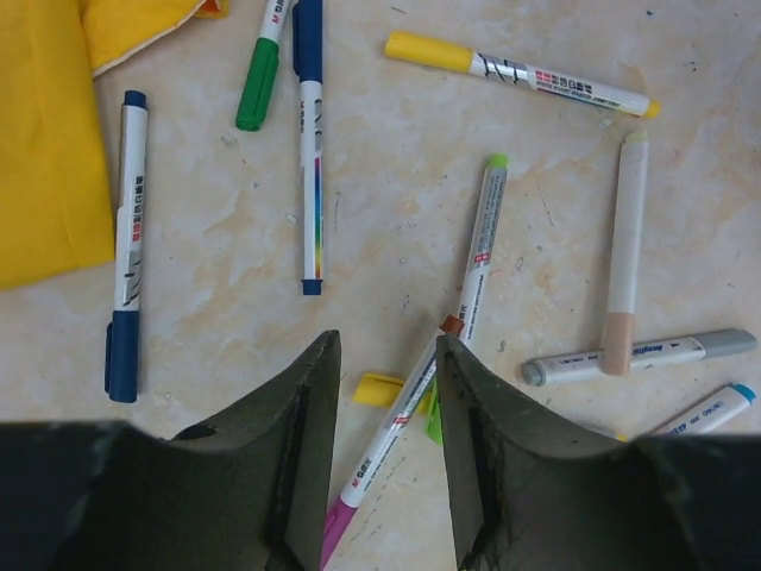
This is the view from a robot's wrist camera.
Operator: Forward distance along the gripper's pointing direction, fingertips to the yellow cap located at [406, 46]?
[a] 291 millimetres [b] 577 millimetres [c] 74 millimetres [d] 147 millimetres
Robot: [d] 147 millimetres
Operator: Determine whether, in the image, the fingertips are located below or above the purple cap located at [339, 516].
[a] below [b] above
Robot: [b] above
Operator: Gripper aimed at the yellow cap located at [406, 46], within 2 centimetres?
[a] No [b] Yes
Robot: [a] No
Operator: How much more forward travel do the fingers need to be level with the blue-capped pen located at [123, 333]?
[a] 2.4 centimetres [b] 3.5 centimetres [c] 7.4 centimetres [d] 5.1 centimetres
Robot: [b] 3.5 centimetres
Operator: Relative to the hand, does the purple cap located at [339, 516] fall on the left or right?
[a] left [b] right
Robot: [a] left
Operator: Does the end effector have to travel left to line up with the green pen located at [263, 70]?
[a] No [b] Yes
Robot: [b] Yes
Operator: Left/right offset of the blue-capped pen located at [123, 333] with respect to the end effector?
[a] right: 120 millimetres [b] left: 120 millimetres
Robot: [b] left: 120 millimetres
